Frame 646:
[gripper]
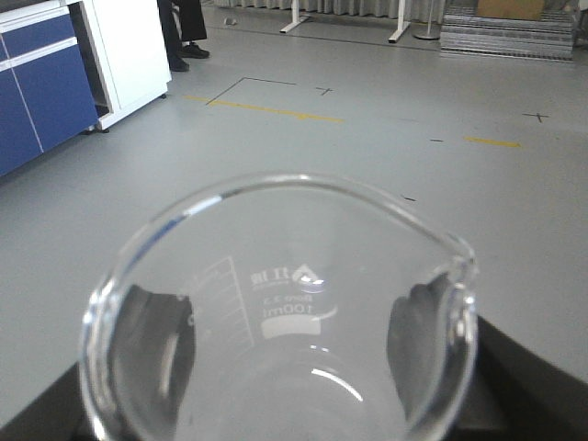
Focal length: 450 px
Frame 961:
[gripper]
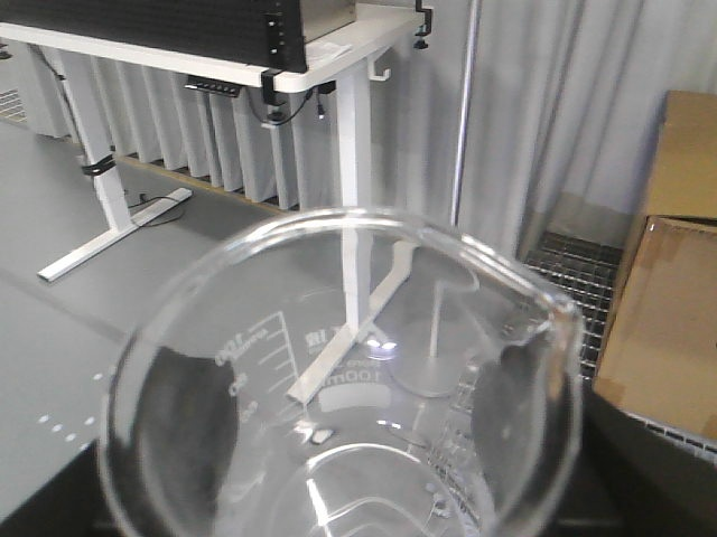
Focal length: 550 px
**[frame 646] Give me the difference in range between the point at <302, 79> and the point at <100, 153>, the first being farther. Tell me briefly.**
Just about 0.87 m.

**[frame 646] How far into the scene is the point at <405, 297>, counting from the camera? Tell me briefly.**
It's roughly 0.12 m from the lens.

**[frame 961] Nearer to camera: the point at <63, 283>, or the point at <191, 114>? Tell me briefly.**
The point at <63, 283>.

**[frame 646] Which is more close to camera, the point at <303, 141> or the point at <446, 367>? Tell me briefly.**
The point at <446, 367> is the nearer one.

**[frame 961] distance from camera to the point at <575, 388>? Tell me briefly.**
I'd say 0.09 m.

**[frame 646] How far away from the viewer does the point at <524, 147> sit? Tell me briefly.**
2.43 m, roughly.

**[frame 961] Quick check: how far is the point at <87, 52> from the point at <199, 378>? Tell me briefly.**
About 1.34 m.

